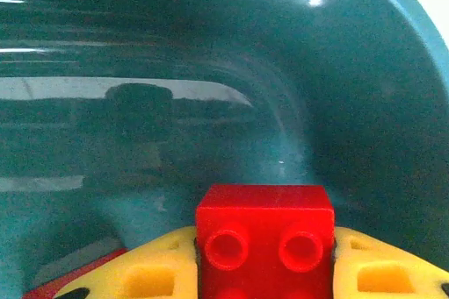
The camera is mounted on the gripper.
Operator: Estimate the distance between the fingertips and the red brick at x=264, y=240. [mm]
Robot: 17
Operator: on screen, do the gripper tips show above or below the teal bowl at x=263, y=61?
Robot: below
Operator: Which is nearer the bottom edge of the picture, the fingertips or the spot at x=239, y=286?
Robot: the spot at x=239, y=286
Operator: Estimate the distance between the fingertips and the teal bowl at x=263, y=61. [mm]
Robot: 58
